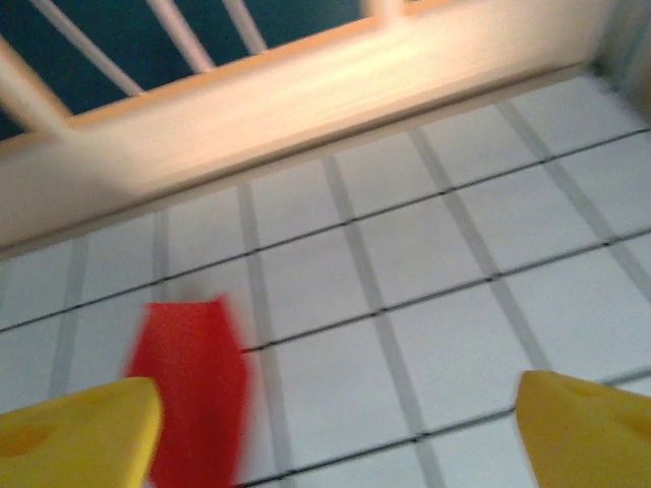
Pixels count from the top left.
Need the closer of the paper plane at [194, 397] and the point at [21, 434] to the camera. Answer: the point at [21, 434]
Along the viewing direction, how far away is the point at [214, 33] in inches? Answer: approx. 14.3 inches
Tell me the distance between the camera and the point at [267, 434]. Measure in inches. Answer: approx. 12.0 inches
Based on this photo, what's the distance between the point at [248, 463] and the paper plane at [194, 397] in inches? Answer: approx. 2.6 inches
Estimate depth: the point at [28, 310]. Measure in inches. Answer: approx. 16.6 inches
What depth would a depth sensor at the camera report for the point at [505, 150] in inches? Answer: approx. 15.9 inches
How far is the point at [214, 33] located from the point at [28, 310] in inches? Answer: approx. 13.5 inches
